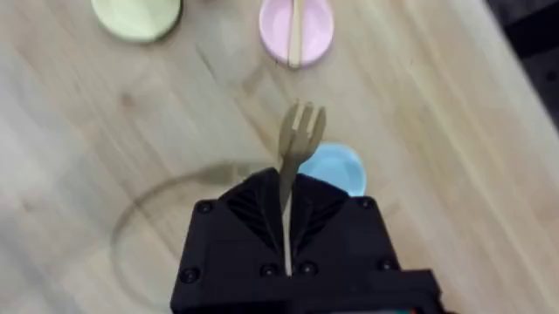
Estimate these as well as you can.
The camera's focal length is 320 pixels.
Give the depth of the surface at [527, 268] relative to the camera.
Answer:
Somewhere near 39.8 centimetres.
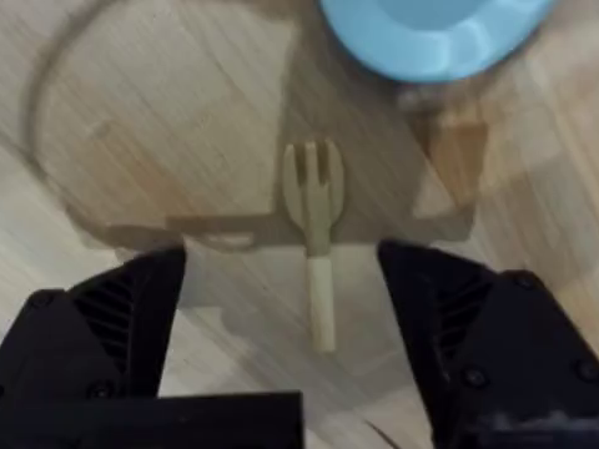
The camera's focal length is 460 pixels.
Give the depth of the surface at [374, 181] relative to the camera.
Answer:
Somewhere near 19.0 centimetres.
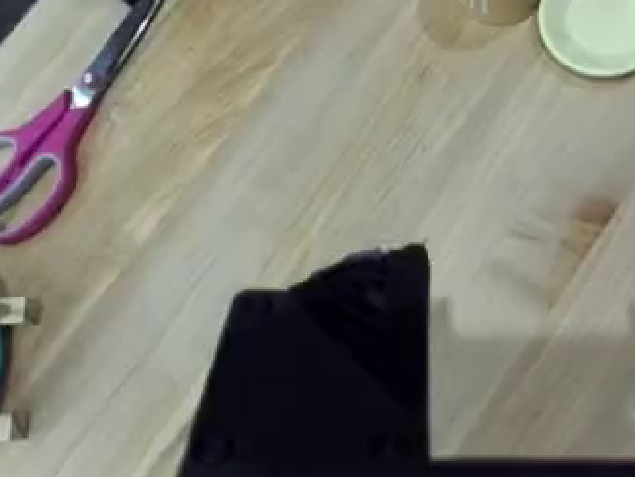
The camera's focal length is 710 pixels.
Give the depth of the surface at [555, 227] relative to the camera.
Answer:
Somewhere near 39.8 centimetres.
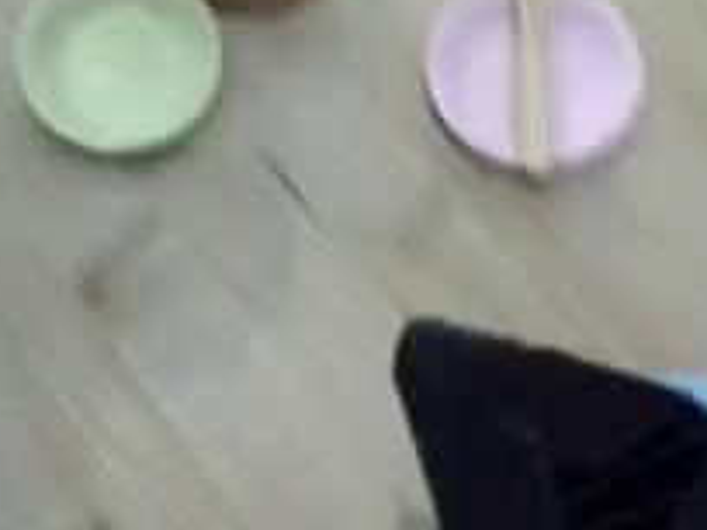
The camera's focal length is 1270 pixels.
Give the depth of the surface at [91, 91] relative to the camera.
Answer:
Somewhere near 48.0 centimetres.
